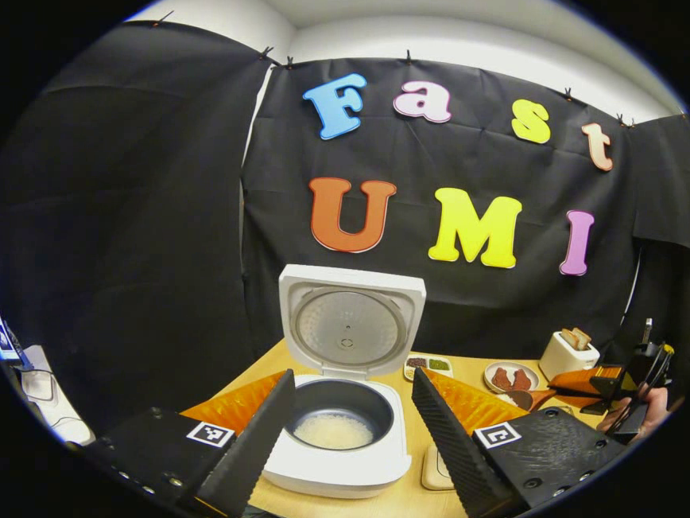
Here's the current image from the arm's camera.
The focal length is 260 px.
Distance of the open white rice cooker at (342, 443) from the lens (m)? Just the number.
0.341
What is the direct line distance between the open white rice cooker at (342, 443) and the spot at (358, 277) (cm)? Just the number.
34.6
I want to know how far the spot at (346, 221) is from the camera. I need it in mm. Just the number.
917
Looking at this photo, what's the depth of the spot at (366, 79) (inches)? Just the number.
31.7
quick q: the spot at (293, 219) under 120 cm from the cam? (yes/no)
Yes.
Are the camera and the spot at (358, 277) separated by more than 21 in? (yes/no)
No.
